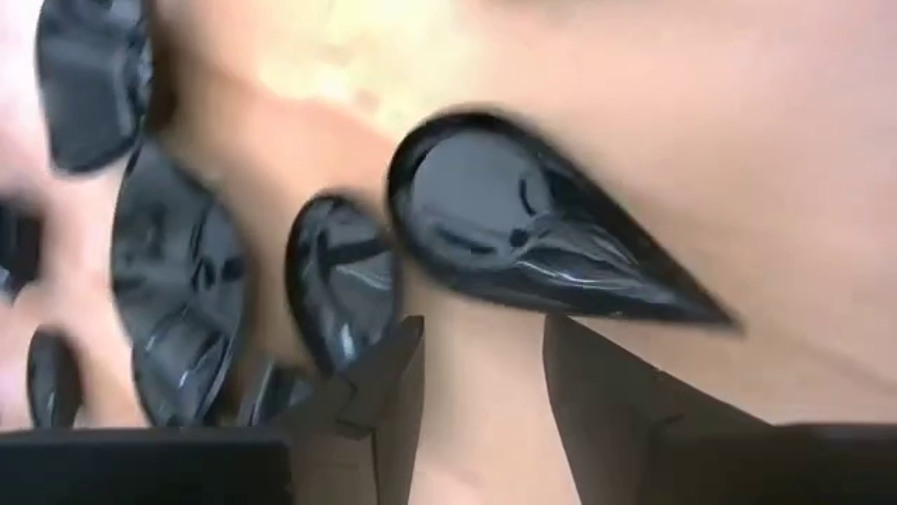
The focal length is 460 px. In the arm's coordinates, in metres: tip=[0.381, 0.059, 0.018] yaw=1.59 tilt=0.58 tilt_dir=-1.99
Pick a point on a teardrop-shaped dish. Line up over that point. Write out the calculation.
Teardrop-shaped dish: at (540, 230)
Spot straight below the gripper: (518, 316)
Gap right in the picture: about 0.006 m
Gap up in the picture: about 0.024 m
Picture right, in the arm's axes = (cos(yaw), sin(yaw)) = (cos(1.59), sin(1.59)) = (-0.019, 1.000)
Picture up, in the arm's axes = (-sin(yaw), cos(yaw)) = (-1.000, -0.019)
Move = gap right * picture right + gap up * picture up = 0.006 * (-0.019, 1.000) + 0.024 * (-1.000, -0.019) = (-0.024, 0.006) m
Goal = tip + move = (0.381, 0.059) + (-0.024, 0.006) = (0.357, 0.065) m
Distance to move = sqrt((-0.024)^2 + 0.006^2) = 0.025 m
Lined up before moving (within 0.02 m)? 0.025 >= 0.02, so no
